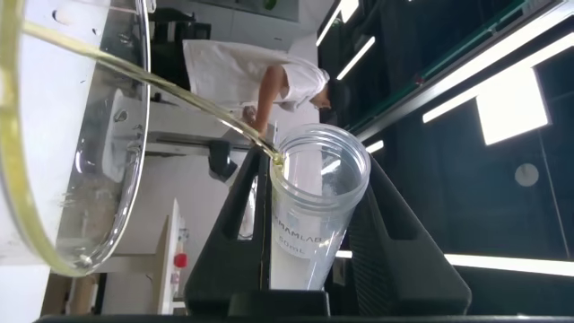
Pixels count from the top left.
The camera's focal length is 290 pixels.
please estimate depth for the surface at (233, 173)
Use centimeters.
193.5

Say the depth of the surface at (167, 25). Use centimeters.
216.1

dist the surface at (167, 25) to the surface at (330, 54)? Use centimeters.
315.7

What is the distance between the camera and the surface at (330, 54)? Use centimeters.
475.5

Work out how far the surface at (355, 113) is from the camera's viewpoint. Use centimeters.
468.2

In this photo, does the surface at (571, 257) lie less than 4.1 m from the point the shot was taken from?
yes

